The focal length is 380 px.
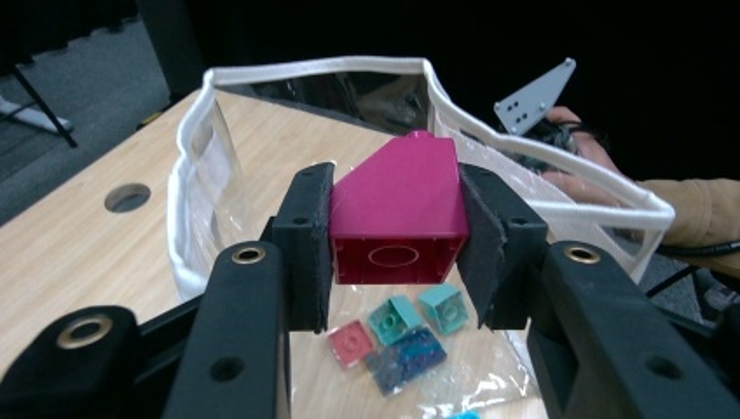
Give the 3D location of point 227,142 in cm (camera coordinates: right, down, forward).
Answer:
(-10.1, -4.8, 26.9)

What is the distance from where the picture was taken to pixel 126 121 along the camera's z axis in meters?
1.673

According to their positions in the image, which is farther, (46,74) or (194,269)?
(46,74)

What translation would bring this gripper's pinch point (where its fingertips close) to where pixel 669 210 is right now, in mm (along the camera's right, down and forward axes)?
(132, 5, 64)

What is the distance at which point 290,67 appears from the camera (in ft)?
1.044

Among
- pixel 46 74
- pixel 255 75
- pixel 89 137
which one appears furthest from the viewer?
pixel 46 74

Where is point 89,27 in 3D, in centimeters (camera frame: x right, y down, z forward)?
(-162.6, -106.3, 218.2)

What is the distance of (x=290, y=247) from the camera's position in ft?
0.264

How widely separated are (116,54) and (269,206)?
88.80 inches

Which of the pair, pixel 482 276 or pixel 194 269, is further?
pixel 194 269

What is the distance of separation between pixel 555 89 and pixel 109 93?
2.101 metres

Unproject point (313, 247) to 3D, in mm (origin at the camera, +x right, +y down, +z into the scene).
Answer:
(-12, 8, 81)

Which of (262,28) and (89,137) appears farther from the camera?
(89,137)

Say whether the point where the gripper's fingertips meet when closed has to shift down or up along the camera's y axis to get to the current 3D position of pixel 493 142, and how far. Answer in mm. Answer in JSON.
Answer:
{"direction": "up", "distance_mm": 37}

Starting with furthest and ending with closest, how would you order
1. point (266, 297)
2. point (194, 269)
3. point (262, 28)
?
point (262, 28)
point (194, 269)
point (266, 297)

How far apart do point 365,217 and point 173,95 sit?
5.686 ft

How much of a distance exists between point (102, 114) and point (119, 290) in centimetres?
172.9

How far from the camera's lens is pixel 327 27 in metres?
1.192

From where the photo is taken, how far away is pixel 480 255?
94 mm

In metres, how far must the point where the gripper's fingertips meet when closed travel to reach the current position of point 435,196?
0.014

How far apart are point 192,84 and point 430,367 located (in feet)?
5.146

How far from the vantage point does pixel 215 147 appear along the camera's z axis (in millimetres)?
260

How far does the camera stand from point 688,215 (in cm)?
37.8

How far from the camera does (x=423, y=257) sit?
0.395 feet

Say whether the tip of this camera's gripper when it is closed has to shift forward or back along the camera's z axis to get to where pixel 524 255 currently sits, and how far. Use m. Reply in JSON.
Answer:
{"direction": "back", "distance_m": 0.025}

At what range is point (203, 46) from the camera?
4.898 feet

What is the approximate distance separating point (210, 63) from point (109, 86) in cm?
69.3
